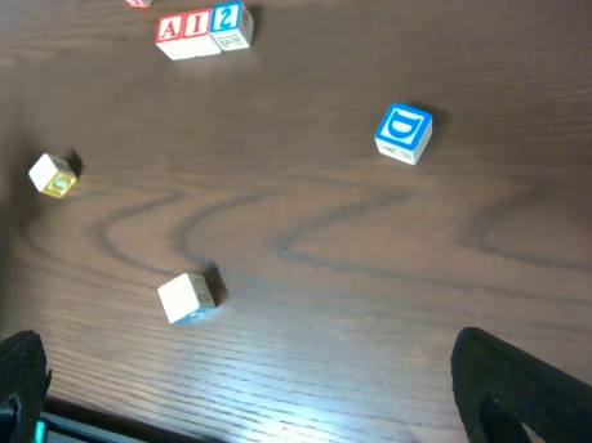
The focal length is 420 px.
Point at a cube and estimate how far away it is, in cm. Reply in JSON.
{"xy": [53, 177], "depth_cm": 42.2}
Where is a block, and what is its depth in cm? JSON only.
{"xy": [405, 129], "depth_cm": 28.6}
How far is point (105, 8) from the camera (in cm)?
49.5
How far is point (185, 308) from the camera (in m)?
0.324
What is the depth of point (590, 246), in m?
0.254
